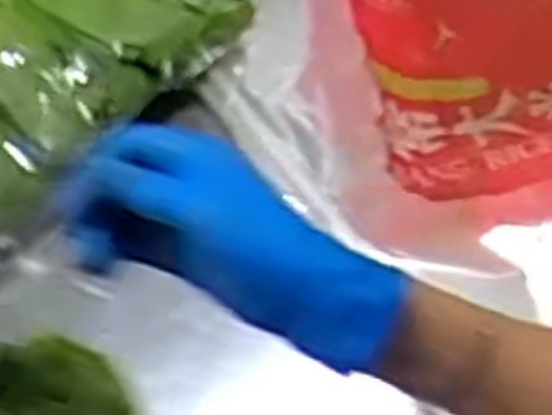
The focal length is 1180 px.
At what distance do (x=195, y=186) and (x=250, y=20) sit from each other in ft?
1.232

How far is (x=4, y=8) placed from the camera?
85.0cm

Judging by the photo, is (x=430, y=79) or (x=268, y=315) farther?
(x=430, y=79)

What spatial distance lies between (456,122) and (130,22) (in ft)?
0.805

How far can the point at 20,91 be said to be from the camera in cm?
81.2

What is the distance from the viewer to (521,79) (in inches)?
33.50

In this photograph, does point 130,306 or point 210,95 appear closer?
point 130,306

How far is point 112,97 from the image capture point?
815mm

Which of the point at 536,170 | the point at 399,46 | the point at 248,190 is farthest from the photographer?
the point at 399,46

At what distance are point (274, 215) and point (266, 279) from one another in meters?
0.029

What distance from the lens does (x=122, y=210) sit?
52.9 cm

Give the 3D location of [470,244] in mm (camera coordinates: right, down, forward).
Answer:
(134, 25, 816)

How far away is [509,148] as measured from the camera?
0.805m

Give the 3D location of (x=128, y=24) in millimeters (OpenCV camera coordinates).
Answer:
(-107, -133, 847)

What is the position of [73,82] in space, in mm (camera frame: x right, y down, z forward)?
(-141, -87, 814)

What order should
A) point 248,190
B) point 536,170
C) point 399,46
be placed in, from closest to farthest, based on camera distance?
point 248,190, point 536,170, point 399,46

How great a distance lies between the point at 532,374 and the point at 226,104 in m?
0.372

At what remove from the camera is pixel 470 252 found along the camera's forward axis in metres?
0.819

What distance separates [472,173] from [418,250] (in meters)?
0.065

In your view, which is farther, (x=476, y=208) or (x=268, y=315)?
(x=476, y=208)

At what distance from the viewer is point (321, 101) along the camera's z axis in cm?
83.4

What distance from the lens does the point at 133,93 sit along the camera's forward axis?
2.720ft

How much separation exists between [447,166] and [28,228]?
0.289 meters
